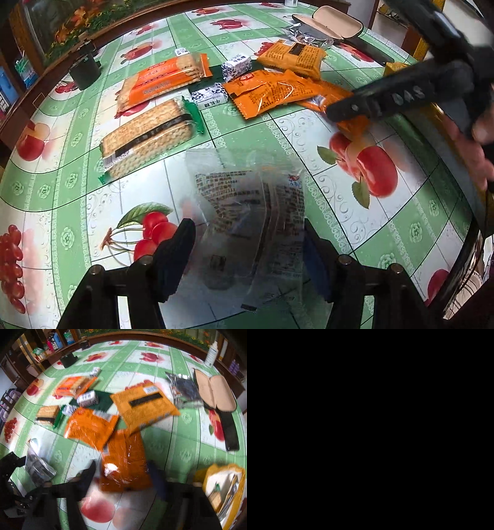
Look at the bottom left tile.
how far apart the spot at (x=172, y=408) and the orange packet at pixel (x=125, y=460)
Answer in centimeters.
10.5 centimeters
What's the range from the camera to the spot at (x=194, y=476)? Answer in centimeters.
9.7 centimeters
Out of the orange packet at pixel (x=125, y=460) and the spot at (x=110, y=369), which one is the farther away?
The spot at (x=110, y=369)
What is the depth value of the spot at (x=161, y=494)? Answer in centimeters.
6.7 centimeters
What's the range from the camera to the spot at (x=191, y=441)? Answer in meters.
0.127 meters
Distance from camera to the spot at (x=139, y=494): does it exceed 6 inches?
Nope
